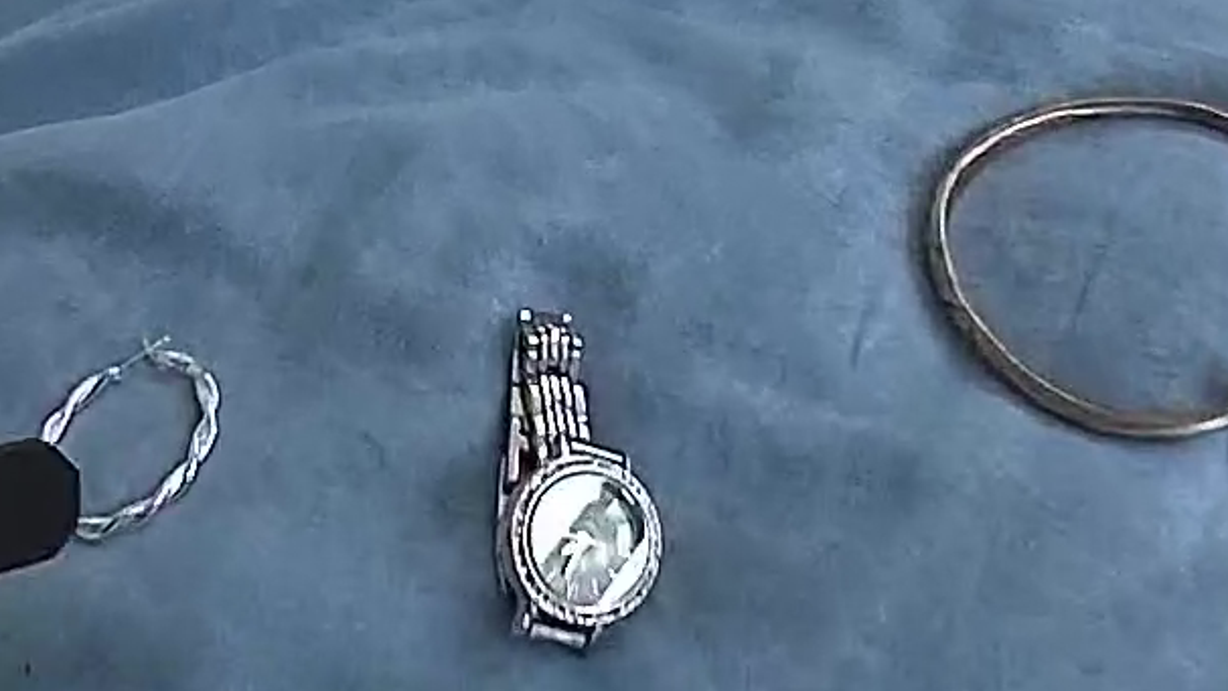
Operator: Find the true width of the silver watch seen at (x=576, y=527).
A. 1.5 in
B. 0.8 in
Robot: B
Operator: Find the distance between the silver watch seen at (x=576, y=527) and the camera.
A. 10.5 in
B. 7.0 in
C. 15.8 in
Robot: B
